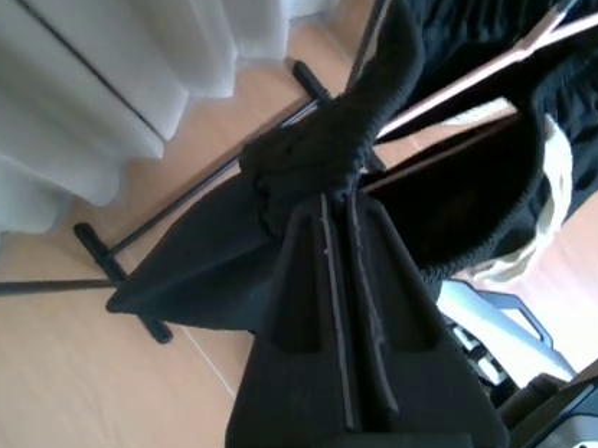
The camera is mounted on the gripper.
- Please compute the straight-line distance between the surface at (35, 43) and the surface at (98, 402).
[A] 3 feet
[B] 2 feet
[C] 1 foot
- A
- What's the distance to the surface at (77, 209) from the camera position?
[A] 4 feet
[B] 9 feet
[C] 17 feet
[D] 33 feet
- A
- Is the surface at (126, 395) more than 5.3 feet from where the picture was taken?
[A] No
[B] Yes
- A
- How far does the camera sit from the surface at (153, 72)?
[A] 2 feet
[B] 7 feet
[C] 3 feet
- C
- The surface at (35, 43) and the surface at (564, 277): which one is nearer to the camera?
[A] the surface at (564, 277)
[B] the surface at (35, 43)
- B
